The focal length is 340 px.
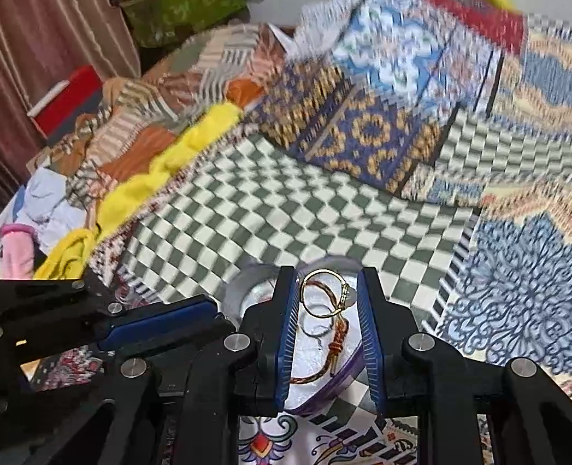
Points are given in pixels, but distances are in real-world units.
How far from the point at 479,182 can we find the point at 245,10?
164.2cm

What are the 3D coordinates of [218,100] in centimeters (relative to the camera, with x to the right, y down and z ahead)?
(-17.2, -31.8, 77.3)

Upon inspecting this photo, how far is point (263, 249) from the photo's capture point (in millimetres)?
264

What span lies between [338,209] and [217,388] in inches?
9.06

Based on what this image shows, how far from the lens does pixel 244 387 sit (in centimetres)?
7.2

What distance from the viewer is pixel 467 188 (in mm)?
272

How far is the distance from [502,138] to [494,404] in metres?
0.34

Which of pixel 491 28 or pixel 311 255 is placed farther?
pixel 491 28

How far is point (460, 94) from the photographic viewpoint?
34.0 centimetres

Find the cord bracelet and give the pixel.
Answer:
(336, 339)

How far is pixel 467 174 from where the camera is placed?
11.41 inches

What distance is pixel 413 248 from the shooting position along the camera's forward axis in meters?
0.23

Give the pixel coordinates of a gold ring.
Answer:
(325,294)

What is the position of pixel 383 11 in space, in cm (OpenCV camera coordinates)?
(12.4, -29.1, 36.3)

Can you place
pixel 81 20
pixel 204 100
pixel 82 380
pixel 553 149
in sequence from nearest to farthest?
1. pixel 82 380
2. pixel 553 149
3. pixel 204 100
4. pixel 81 20

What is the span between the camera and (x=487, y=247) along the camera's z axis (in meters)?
0.21

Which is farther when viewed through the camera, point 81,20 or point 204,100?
point 81,20

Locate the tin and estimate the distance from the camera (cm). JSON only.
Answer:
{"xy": [252, 293], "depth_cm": 22.6}

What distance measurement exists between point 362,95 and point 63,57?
162.5 cm

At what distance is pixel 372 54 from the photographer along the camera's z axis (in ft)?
1.18
